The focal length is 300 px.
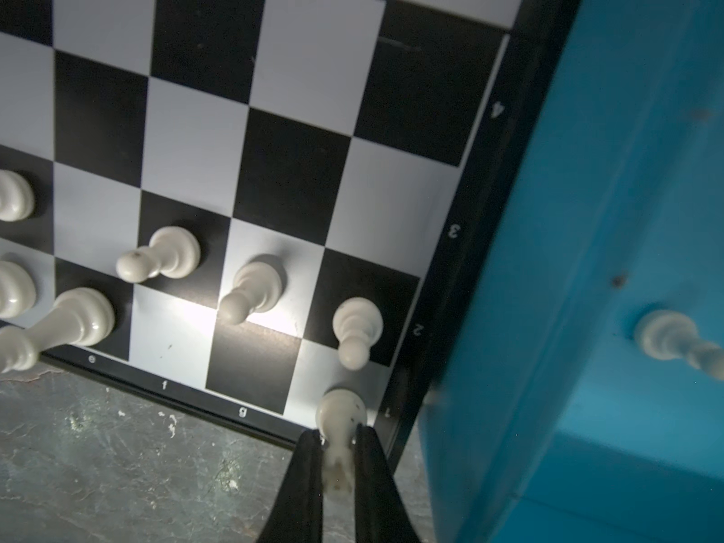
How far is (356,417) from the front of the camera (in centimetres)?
10.2

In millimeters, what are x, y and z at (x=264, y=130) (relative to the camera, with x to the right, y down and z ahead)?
(-29, -39, 88)

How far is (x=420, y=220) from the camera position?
3.66 inches

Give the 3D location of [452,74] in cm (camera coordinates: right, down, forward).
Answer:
(2.4, -4.9, 8.3)

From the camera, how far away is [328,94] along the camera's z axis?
0.280 ft

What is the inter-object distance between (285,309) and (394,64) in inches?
2.98

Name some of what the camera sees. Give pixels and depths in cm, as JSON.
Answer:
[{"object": "blue tray", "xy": [616, 188], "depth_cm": 5.5}]

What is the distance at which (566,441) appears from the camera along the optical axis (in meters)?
0.125

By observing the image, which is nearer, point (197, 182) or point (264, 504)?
point (197, 182)

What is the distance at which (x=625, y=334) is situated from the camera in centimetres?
11.3

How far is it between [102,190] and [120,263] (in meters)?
0.037

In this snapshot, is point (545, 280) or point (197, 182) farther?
point (197, 182)

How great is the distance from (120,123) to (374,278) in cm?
9.2

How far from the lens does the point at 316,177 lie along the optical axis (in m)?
0.091

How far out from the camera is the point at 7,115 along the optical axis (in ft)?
0.294

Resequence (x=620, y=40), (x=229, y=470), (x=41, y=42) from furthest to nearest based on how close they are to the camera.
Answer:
(x=229, y=470) → (x=41, y=42) → (x=620, y=40)

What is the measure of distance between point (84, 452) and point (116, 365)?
0.080 meters

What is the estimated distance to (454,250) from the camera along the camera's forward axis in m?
0.095
